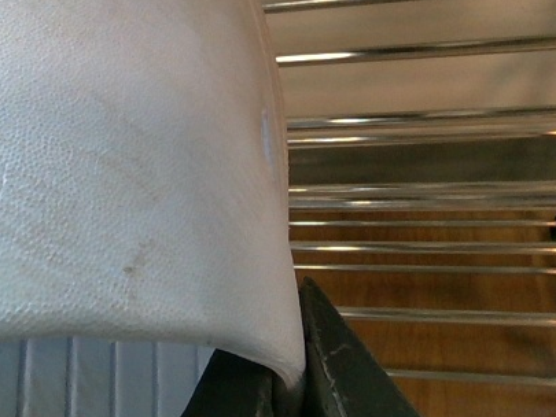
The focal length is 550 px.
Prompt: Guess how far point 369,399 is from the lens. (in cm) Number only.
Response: 7.1

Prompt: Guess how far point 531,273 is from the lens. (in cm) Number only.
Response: 62.3

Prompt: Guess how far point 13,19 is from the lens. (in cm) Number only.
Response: 6.6

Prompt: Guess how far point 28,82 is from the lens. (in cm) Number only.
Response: 6.3

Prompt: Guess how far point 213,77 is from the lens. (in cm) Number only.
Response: 8.1

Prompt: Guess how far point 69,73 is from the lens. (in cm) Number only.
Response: 6.6

